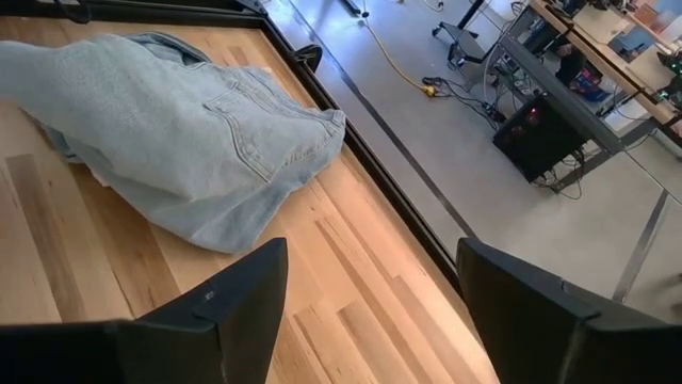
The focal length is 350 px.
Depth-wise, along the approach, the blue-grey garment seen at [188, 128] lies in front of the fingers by 0.20 metres.
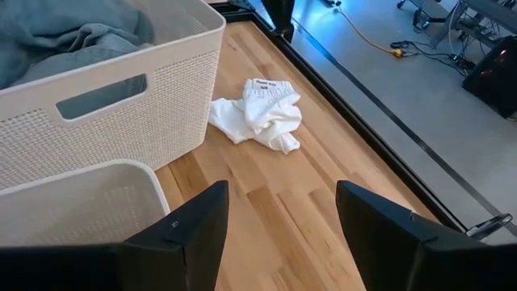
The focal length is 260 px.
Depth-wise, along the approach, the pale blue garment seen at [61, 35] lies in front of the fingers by 0.29 metres.
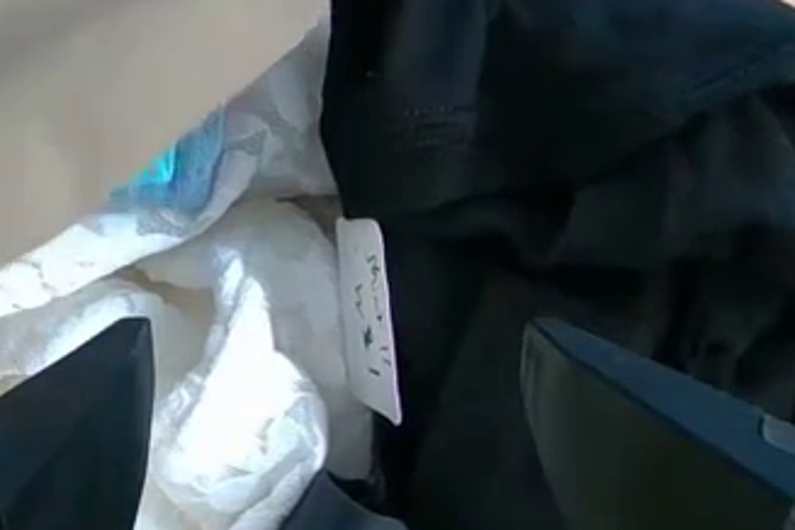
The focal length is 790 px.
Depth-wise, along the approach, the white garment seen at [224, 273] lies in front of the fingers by 0.10 metres.
